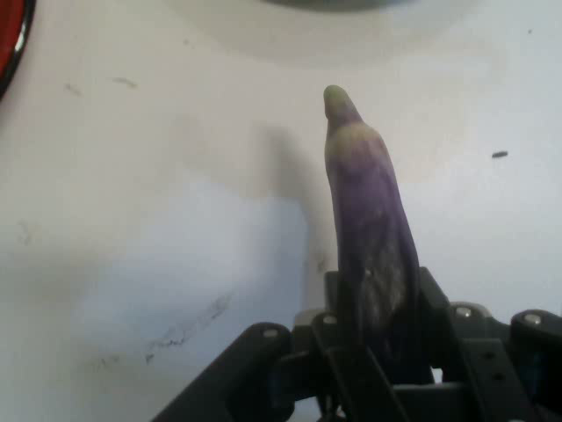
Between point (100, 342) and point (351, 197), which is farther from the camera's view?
point (100, 342)

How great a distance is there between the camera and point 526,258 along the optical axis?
274mm

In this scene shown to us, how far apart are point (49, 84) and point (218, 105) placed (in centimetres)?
8.1

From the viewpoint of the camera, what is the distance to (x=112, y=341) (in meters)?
0.258

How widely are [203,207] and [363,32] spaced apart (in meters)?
0.120

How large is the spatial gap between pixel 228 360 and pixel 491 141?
207 mm

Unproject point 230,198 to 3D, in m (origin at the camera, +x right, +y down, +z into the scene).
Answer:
(-0.025, -0.006, 0.264)

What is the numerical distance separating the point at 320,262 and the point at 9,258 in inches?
5.89

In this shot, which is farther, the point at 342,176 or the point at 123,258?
the point at 123,258

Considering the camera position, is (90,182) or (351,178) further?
(90,182)

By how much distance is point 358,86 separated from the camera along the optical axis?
0.270 metres

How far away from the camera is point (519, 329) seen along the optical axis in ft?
0.448

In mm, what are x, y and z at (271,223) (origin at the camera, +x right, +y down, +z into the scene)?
(-5, 7, 265)

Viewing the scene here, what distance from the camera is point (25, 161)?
0.842 ft

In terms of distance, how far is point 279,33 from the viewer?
0.879ft

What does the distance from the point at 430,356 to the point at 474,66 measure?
0.587ft

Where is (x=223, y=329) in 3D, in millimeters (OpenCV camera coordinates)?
(-29, 58, 261)

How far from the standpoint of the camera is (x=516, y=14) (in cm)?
27.7

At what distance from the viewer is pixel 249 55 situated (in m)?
0.266

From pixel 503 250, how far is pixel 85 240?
0.684 ft

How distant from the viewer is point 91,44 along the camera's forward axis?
26.1cm
